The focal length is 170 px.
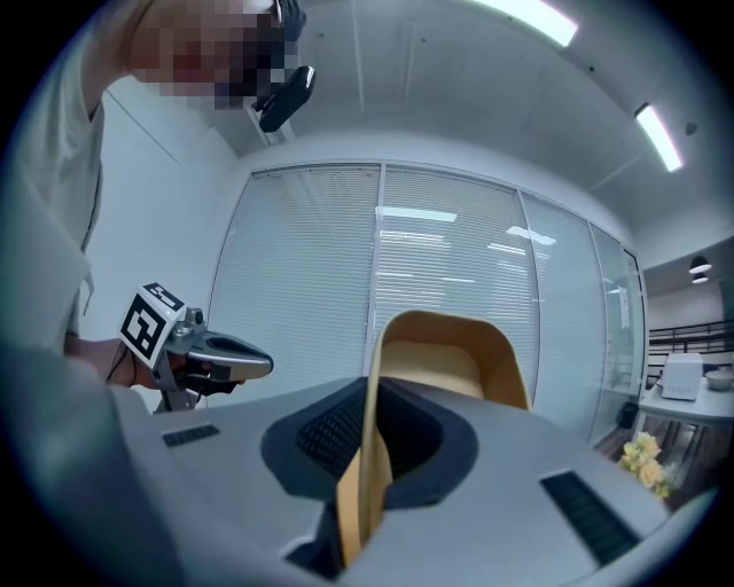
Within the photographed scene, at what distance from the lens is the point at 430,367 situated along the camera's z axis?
132mm

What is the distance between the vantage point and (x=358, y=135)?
108.6 centimetres

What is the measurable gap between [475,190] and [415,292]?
2.805ft

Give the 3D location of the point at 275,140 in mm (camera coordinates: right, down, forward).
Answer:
(-809, -1314, 1104)

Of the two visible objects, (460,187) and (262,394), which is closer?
(262,394)

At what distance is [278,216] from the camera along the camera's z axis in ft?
3.26

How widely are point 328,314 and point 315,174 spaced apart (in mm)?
966

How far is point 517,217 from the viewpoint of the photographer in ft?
3.04

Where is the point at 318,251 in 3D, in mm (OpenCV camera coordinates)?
(-288, -228, 941)

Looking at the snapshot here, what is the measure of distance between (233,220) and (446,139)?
175.4 centimetres

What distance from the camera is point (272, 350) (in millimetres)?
847

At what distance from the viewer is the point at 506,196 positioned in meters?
0.96

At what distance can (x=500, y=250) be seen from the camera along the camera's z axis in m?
0.89

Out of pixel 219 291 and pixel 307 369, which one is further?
pixel 219 291

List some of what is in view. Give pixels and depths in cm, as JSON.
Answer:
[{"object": "container", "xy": [442, 355], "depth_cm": 13.6}]

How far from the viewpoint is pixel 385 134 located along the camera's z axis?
3.539 feet

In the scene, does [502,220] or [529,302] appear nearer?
[529,302]

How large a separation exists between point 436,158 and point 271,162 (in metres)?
1.26
